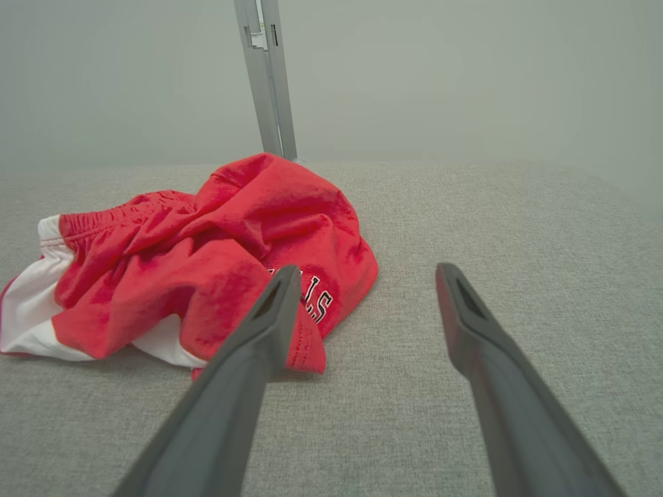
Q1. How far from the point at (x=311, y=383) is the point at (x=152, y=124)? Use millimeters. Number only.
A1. 699

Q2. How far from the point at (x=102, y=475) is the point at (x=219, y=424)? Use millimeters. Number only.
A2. 158

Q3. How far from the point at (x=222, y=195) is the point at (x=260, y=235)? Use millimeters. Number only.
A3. 40

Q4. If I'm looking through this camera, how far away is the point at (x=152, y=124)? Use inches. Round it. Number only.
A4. 28

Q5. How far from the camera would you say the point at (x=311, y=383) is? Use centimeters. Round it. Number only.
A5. 20

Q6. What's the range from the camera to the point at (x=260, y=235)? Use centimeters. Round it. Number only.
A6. 22

